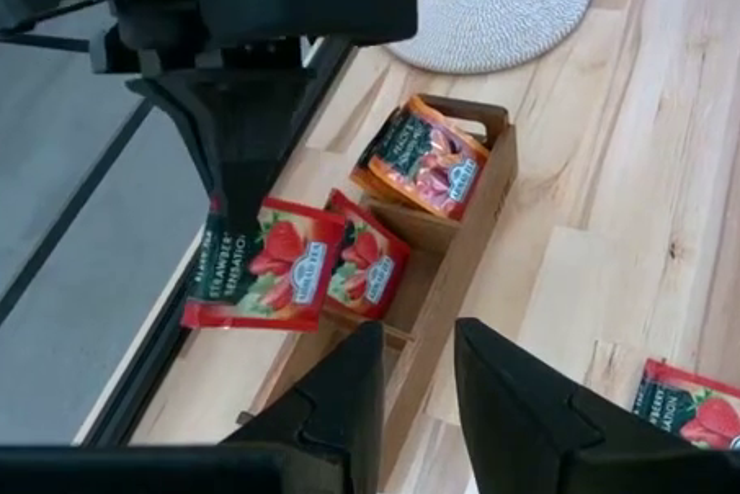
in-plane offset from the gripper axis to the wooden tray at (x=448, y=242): right by 1.4 inches; down by 2.1 inches
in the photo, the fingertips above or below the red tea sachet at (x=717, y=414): above
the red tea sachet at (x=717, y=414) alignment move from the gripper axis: right by 6.7 inches; down by 4.7 inches
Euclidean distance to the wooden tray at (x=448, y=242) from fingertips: 9.3 inches
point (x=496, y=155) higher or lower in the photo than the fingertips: higher
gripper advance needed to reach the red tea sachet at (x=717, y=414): 5.3 inches
